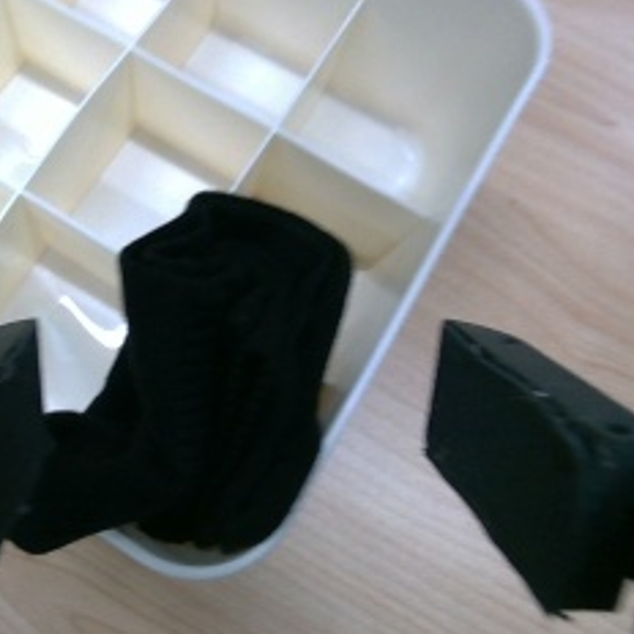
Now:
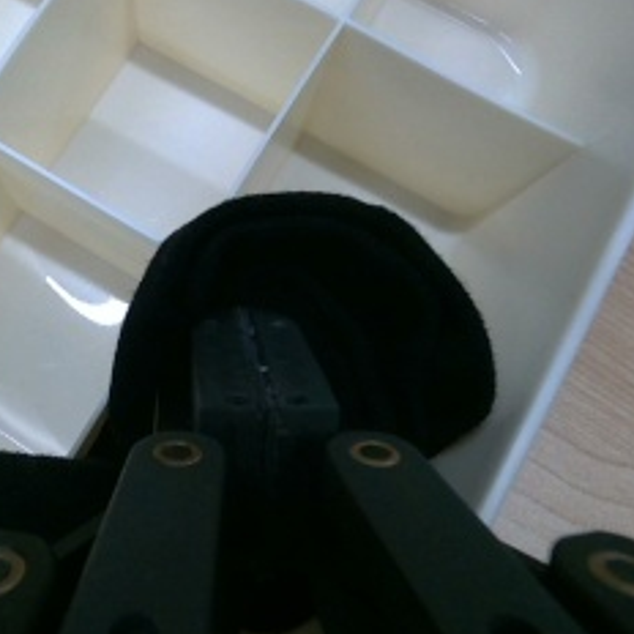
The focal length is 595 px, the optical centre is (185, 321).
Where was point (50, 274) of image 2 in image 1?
[67, 294]
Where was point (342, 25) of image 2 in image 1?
[274, 134]
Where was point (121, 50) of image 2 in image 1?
[125, 132]
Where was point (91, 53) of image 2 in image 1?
[104, 137]
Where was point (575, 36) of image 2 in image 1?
[446, 137]
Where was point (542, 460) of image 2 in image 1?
[419, 436]
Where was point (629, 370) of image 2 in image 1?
hidden
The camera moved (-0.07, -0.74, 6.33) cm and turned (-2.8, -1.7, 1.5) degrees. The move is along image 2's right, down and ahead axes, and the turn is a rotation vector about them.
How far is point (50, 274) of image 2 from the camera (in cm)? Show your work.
Match in image 1: (67, 294)
Lens distortion: small
Corrected for the turn = (67, 294) rotated by (2.8, 1.7, -1.5) degrees = (84, 268)
Disparity in x = 84 - 50 = 34 px
Pixels from centre = 84 - 185 = -101 px
Depth = (focal length * move right - pixels from centre * move ahead) / disparity = (595 * (-0.07) - (-101) * 6.33) / 34 = (-41.65 - (-639.33)) / 34 = 597.68 / 34 = 17.6 cm
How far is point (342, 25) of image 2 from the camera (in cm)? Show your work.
Match in image 1: (274, 134)
Lens distortion: small
Corrected for the turn = (274, 134) rotated by (2.8, 1.7, -1.5) degrees = (288, 98)
Disparity in y = 98 - 25 = 73 px
Pixels from centre = 98 - 321 = -223 px
Depth = (focal length * move down - pixels from centre * move ahead) / disparity = (595 * (-0.74) - (-223) * 6.33) / 73 = (-440.3 - (-1411.59)) / 73 = 971.29 / 73 = 13.3 cm
